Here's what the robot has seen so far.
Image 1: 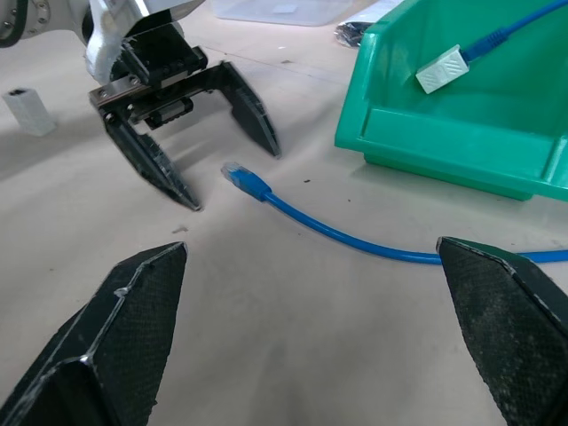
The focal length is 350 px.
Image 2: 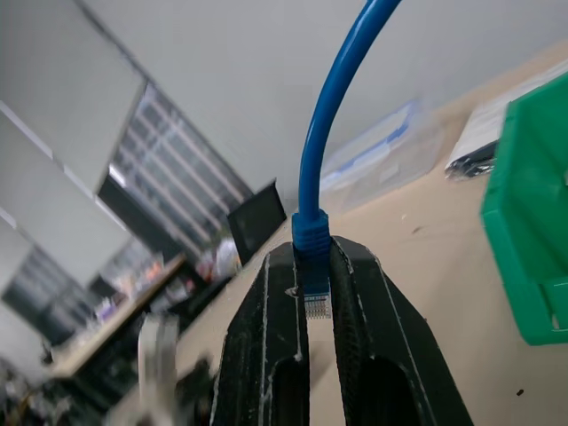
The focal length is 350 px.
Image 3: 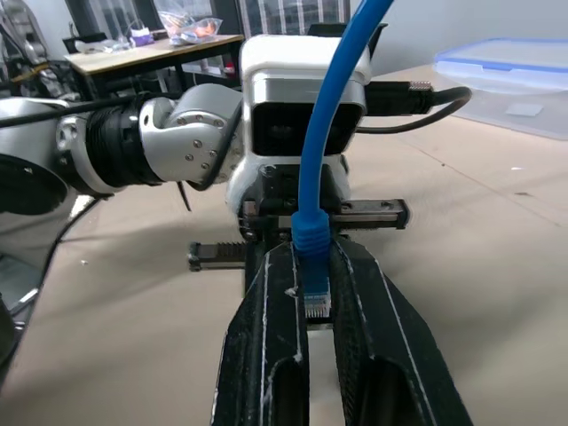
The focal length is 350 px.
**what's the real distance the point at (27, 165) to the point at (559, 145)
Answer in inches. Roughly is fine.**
Just about 18 in.

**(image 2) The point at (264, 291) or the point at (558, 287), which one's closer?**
Closer: the point at (264, 291)

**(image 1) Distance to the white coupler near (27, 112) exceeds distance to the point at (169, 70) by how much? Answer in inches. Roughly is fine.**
About 3 in further away.

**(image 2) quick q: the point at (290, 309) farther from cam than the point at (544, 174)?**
no

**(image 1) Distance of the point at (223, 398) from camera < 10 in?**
yes

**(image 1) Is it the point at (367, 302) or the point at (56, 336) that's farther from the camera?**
The farther one is the point at (367, 302).

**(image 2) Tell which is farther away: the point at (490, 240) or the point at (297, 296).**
Farther: the point at (490, 240)

